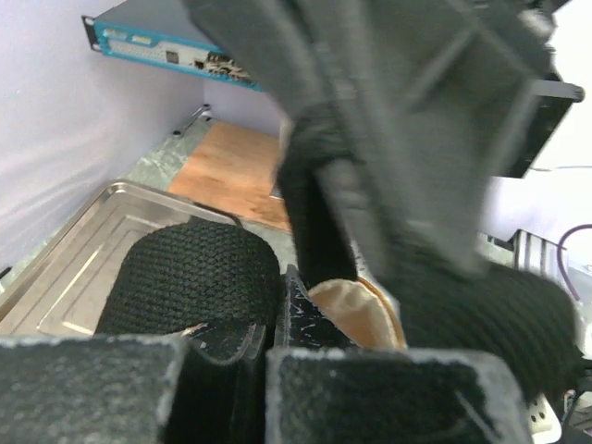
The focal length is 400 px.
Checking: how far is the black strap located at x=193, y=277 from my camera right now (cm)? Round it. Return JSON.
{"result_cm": 10}
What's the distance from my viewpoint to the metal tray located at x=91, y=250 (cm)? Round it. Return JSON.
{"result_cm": 61}
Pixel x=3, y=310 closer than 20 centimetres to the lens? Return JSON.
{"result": false}
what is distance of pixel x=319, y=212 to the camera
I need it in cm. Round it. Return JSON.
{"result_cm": 9}
